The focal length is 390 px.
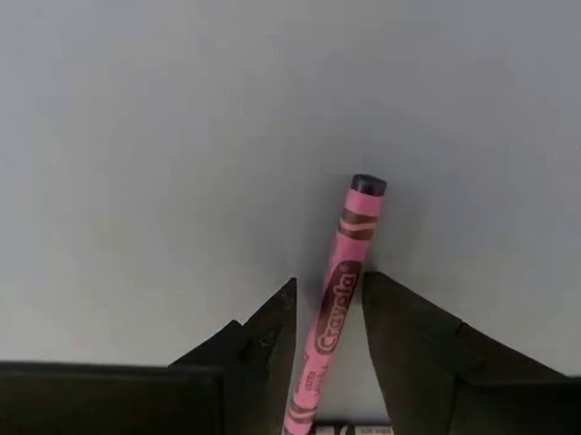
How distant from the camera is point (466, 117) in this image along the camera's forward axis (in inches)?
3.48

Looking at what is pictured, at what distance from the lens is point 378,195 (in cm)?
9.1

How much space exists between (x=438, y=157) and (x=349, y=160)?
2.1 cm

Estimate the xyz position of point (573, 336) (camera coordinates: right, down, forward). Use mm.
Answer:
(76, 32, 104)

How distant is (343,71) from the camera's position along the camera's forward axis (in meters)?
0.088

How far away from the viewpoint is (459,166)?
3.63 inches

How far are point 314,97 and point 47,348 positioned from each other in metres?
0.113

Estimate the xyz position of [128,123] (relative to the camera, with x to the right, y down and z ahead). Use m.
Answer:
(-0.040, -0.023, 0.096)

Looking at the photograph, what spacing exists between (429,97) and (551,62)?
26mm

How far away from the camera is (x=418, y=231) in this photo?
9.8cm

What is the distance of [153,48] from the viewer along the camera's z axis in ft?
0.295

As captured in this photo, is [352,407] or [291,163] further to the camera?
[352,407]

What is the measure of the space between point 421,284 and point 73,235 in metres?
0.096

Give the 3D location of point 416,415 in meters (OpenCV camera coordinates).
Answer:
(0.024, 0.037, 0.072)

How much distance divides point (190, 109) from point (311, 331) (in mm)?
66

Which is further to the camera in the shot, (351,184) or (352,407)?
(352,407)

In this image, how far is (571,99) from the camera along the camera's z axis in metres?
0.085

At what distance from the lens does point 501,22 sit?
82mm

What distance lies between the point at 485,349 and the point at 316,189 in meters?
0.051

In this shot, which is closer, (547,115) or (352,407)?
(547,115)

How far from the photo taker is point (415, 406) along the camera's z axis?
0.239ft
